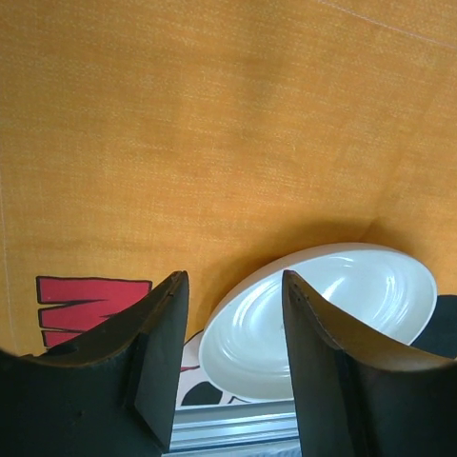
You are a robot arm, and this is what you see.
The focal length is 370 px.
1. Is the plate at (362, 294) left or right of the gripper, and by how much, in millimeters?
Right by 108 mm.
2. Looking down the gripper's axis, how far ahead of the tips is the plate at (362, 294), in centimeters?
8 cm.
